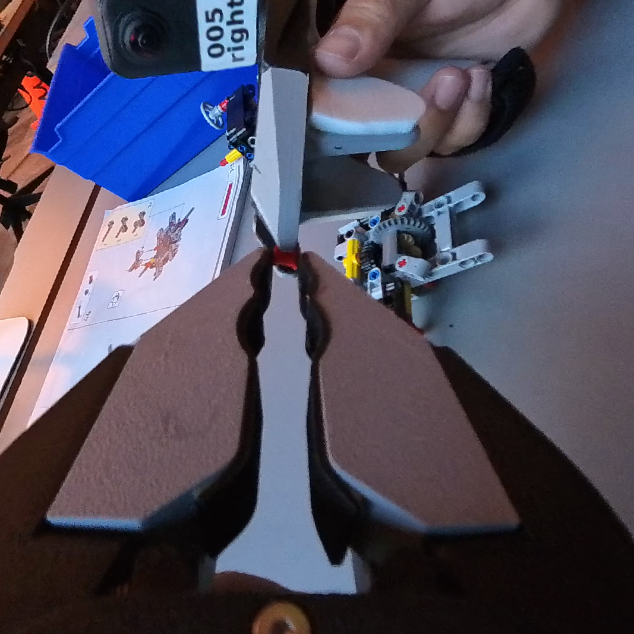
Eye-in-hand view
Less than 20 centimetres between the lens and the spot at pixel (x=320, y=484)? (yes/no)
yes

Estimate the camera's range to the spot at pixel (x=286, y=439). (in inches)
In camera coordinates, the spot at pixel (x=286, y=439) has a depth of 9.8 inches.

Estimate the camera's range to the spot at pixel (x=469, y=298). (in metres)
The z-distance from the camera to the spot at pixel (x=469, y=298) is 0.226 metres.

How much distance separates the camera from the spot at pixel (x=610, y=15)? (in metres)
From where the picture was taken, the spot at pixel (x=610, y=15) is about 0.250 metres away.

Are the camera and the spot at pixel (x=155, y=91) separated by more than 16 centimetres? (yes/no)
yes

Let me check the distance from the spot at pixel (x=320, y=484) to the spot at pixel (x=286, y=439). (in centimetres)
The segment joining the spot at pixel (x=320, y=484) and the spot at pixel (x=286, y=439) has a length of 17.6 centimetres.

